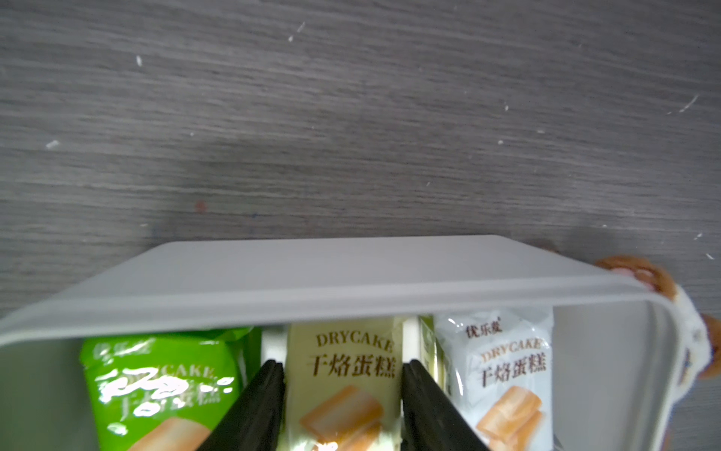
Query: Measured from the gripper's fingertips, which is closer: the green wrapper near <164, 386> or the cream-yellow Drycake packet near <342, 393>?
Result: the cream-yellow Drycake packet
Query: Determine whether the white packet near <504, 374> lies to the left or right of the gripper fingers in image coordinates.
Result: right
